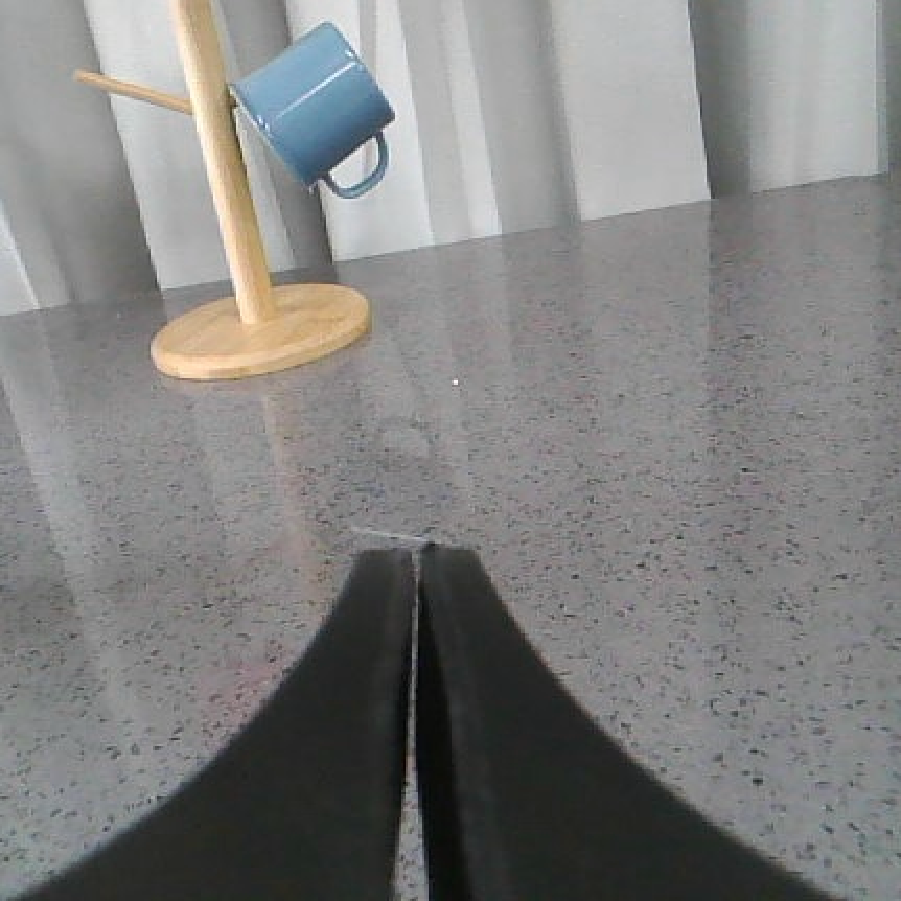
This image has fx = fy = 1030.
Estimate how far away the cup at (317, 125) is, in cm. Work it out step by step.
True size ≈ 6.6 cm
Opposite edges: (277, 153), (375, 86)
Size in the image = √((375 − 277)² + (153 − 86)²) = 119 px
Depth = focal length × true size / size in the image = 1030 × 6.6 / 119 = 57.1 cm
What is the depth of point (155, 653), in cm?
33.1
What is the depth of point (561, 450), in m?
0.423
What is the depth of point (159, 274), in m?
0.781
